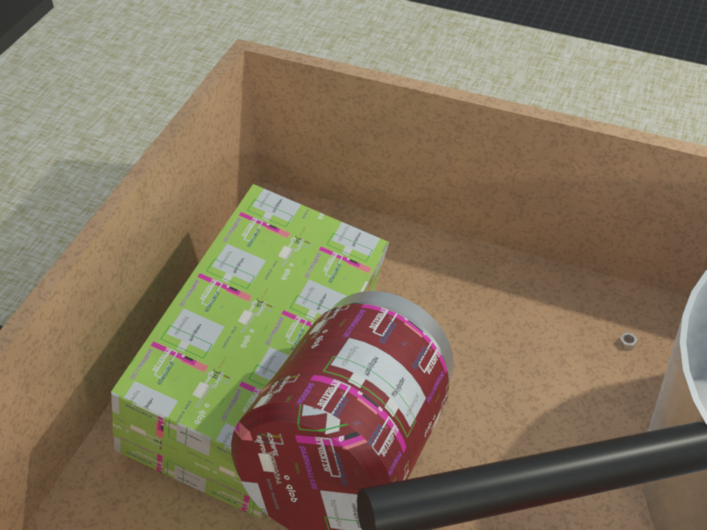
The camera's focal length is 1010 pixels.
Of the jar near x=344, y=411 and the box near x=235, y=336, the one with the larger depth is the box.
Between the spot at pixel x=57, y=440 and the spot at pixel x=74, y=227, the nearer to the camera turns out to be the spot at pixel x=57, y=440.
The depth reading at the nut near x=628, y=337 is 63.8 centimetres.
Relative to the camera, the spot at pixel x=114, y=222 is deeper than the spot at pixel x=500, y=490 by 14.2 centimetres.
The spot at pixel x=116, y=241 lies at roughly 57.0 centimetres from the camera.
